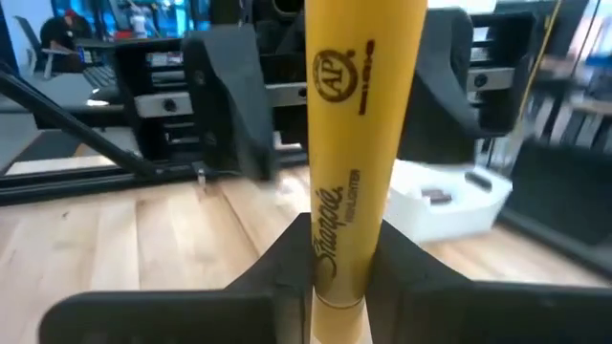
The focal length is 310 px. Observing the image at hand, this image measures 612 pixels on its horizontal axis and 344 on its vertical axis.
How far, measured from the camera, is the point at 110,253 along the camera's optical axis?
1.238 ft

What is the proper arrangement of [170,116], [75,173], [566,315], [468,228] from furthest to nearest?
[75,173] → [468,228] → [170,116] → [566,315]

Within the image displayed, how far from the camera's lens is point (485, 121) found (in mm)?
160

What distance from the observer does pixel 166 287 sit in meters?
0.334

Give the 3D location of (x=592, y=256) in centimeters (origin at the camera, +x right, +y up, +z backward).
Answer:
(39.0, -11.1, -41.8)

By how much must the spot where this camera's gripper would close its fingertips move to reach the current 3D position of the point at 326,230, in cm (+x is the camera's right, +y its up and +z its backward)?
(-0.5, 0.5, 3.6)

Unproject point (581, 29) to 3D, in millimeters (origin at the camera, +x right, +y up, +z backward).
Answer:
(1879, 986, -2093)

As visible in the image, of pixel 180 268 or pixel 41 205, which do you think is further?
pixel 41 205

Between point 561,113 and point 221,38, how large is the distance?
291.1 centimetres

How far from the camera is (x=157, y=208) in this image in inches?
18.87

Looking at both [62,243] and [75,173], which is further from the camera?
[75,173]

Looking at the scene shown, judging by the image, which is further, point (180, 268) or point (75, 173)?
point (75, 173)

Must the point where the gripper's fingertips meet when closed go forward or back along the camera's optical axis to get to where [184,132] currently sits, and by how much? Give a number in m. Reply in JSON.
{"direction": "forward", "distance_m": 0.044}

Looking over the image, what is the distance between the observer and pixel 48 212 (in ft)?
1.469

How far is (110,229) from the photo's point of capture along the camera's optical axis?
42.0 centimetres

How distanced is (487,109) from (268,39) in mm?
115

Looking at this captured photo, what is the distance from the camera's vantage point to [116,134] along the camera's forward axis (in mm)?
801

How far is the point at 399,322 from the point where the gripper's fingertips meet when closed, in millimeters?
48

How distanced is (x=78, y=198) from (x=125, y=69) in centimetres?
45.8

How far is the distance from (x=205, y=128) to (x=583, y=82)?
288.8cm

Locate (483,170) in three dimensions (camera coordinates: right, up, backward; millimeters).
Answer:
(294, 7, -507)

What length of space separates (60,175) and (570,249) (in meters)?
0.789

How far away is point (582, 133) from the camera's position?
2188 millimetres

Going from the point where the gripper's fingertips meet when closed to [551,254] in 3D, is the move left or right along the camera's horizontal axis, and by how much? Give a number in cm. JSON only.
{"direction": "right", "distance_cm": 34.3}

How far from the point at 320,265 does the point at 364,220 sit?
0.021 m

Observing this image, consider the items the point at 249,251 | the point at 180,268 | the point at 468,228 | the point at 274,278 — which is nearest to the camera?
the point at 274,278

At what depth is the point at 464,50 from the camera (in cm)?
12.7
